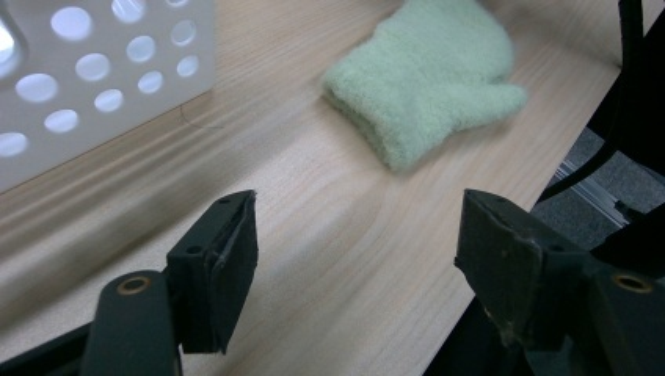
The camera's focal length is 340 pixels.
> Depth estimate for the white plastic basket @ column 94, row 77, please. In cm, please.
10.2
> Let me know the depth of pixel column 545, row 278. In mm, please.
63
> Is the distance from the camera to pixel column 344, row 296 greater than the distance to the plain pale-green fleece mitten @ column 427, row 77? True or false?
false
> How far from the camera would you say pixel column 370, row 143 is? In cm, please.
15.6
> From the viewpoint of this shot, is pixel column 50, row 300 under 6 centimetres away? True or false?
false
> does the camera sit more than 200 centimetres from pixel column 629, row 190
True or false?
false
